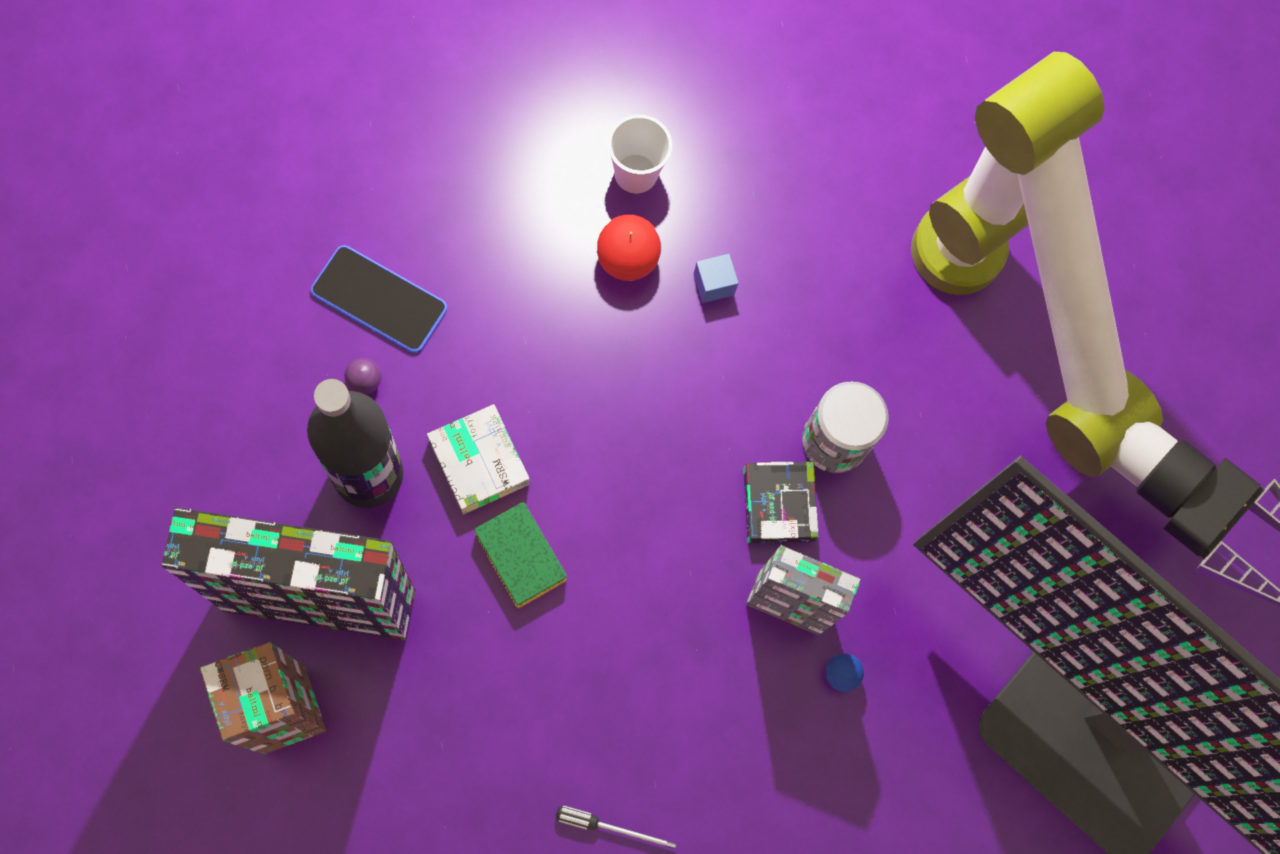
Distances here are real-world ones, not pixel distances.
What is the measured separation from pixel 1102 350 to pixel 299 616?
2.799 feet

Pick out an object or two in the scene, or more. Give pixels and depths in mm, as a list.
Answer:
- block (715, 278): 1698 mm

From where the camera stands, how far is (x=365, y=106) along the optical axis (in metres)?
1.769

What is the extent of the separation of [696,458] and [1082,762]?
20.42 inches

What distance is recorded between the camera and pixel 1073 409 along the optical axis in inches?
62.77

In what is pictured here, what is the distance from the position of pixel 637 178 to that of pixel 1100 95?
1.686ft

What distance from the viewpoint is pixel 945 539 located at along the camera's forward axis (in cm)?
148.4

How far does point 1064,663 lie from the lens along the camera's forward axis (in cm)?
150.6

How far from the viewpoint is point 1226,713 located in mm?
1304

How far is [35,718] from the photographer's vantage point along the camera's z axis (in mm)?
1568

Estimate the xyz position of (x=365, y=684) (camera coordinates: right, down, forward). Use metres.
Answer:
(-0.286, 0.268, 1.597)

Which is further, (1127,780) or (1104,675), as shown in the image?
(1127,780)

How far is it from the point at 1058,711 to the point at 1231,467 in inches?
12.27

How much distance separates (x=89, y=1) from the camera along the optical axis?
5.846ft

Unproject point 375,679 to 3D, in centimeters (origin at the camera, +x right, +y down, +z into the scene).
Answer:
(-27.6, 26.3, 159.9)

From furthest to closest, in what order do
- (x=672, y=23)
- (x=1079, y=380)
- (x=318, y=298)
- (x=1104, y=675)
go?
(x=672, y=23) → (x=318, y=298) → (x=1079, y=380) → (x=1104, y=675)

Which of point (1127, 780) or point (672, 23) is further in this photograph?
point (672, 23)

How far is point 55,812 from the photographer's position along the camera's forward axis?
154.5cm
